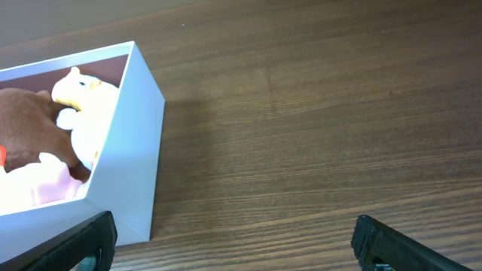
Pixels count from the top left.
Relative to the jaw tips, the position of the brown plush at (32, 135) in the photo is higher.
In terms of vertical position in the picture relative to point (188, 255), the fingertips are further up.
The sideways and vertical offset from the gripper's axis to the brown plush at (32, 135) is 8.0 inches to the left and 1.1 inches down.
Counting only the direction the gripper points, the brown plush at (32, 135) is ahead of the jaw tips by 5.6 inches.
